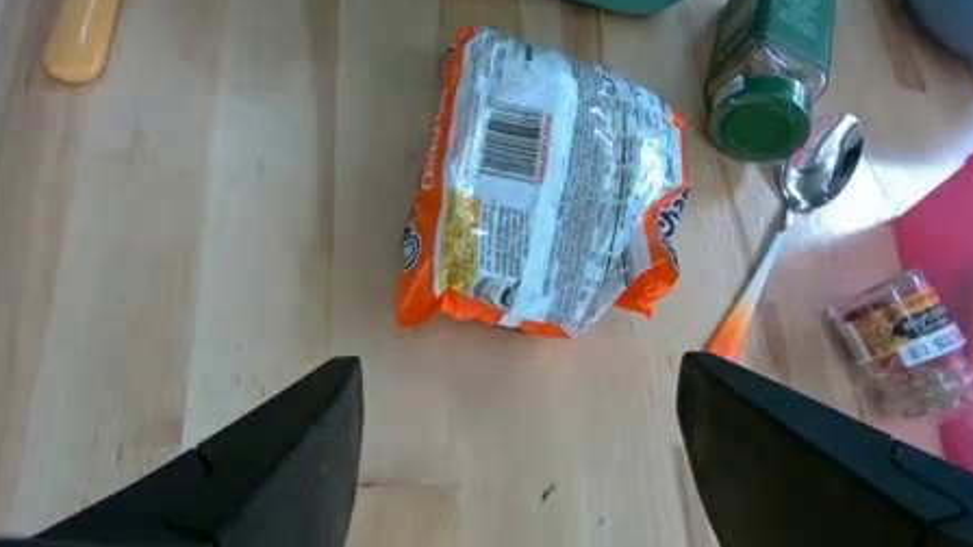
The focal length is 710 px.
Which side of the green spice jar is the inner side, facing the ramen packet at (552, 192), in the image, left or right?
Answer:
Left
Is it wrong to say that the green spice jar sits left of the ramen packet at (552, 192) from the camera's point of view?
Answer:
Yes
